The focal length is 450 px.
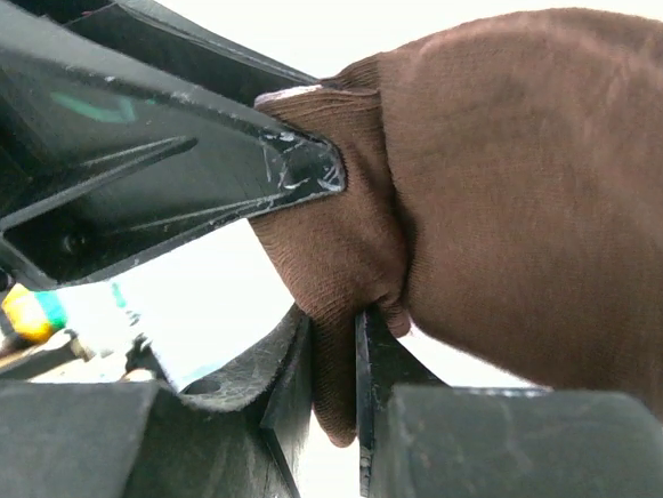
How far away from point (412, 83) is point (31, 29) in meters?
0.079

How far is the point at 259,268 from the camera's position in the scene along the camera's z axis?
0.248 metres

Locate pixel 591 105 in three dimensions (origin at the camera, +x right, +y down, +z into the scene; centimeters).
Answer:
(4.7, -2.6, 7.8)

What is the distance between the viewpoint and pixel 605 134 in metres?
0.077

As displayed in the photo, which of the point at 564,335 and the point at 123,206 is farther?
the point at 123,206

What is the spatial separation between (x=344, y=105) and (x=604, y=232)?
6.5 cm

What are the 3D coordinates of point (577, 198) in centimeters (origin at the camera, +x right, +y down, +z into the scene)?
(4.9, -1.0, 8.6)

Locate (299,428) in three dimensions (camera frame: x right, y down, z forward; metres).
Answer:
(-0.008, 0.043, 0.108)

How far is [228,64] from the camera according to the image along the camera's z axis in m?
0.113

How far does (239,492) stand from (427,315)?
78 mm

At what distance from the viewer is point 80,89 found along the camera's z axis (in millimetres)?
95

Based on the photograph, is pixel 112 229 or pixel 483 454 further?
pixel 112 229

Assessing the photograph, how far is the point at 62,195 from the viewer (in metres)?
0.106

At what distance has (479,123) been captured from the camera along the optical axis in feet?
0.316

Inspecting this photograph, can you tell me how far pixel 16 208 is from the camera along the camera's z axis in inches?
4.22

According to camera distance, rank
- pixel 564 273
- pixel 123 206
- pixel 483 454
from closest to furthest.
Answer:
pixel 483 454, pixel 564 273, pixel 123 206

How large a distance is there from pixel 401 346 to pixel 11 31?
0.322 ft

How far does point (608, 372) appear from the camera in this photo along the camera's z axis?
0.093 meters

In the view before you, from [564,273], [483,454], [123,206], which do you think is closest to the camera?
[483,454]

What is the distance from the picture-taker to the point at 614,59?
73 mm

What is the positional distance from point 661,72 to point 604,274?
1.50 inches

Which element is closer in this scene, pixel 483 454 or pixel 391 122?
pixel 483 454

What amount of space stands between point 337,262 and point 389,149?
0.107 ft
